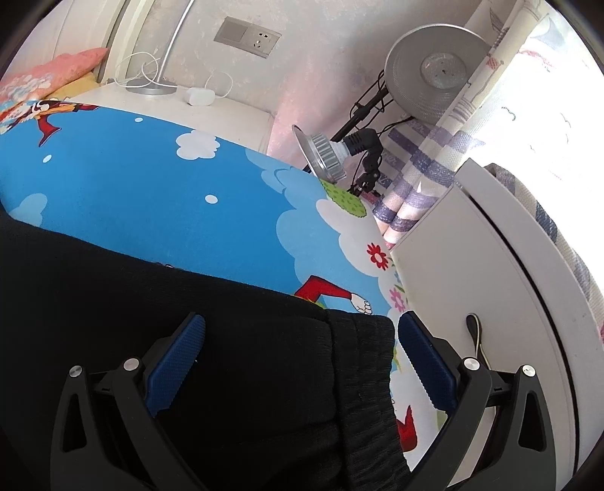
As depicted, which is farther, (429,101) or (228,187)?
(429,101)

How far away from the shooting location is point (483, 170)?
0.196m

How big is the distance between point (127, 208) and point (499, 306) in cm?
33.4

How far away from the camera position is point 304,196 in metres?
0.287

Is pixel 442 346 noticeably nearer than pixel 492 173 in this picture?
Yes

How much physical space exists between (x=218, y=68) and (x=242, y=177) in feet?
1.745

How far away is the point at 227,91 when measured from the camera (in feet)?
1.786

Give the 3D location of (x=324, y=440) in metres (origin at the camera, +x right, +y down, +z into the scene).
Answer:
(0.009, 0.086, 0.078)

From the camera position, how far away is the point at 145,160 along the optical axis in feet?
0.608

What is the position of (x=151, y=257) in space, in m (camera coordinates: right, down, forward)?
(-0.104, 0.005, 0.134)

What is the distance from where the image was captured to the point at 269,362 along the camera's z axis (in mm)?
97

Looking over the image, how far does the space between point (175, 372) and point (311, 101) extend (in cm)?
72.3

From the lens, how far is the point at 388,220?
40.6 centimetres

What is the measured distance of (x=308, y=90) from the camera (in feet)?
1.868

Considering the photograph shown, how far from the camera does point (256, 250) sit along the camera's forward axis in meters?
0.189

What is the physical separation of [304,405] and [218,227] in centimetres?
14.8

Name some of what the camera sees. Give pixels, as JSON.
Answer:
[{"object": "wall socket", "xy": [247, 36]}]

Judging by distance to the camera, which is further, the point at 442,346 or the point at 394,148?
the point at 394,148
